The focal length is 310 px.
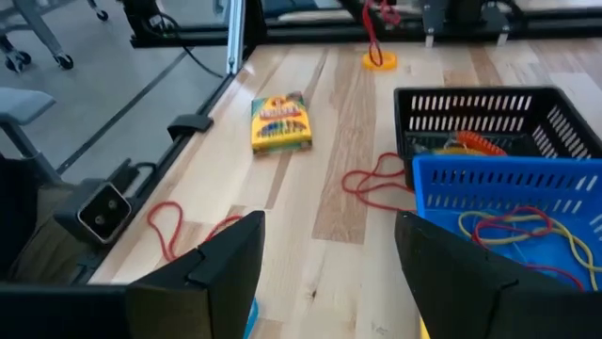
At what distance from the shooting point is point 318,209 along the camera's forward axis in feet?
0.961

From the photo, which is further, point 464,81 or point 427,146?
point 464,81

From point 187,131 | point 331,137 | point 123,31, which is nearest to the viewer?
point 331,137

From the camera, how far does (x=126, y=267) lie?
0.272m

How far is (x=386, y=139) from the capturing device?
1.154ft

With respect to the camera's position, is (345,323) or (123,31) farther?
(123,31)

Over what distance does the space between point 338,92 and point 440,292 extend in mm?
385

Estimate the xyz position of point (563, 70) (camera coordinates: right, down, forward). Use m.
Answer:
(0.355, -0.135, 0.408)

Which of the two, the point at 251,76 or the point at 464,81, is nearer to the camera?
the point at 464,81

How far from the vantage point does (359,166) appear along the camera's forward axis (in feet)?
1.074

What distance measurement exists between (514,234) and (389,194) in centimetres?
10.4

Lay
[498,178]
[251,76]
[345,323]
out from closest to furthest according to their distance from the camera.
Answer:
[345,323] < [498,178] < [251,76]

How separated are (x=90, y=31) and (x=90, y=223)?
13.781 ft

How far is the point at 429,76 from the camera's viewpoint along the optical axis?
1.433 feet

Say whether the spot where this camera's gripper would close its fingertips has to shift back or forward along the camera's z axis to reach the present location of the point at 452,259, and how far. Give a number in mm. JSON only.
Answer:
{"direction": "back", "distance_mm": 38}

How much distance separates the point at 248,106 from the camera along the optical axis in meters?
0.437

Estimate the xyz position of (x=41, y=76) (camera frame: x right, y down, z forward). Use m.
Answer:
(-2.333, -0.838, 2.721)

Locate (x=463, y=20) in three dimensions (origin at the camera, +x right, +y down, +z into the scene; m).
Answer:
(0.260, -0.239, 0.484)

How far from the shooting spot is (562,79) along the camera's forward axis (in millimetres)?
393

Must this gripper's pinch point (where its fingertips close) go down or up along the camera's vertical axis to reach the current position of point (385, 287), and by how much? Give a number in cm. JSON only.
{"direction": "down", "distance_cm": 7.2}

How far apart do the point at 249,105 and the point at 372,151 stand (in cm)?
19.3

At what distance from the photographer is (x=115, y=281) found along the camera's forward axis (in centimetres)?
26.3

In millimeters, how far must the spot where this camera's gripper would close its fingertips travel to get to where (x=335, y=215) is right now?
180

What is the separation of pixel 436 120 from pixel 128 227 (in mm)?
343

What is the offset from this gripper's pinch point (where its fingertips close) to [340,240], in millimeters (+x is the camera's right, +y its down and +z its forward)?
(24, 43, 158)

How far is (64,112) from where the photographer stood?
222.7cm

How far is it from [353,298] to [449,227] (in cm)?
10.3
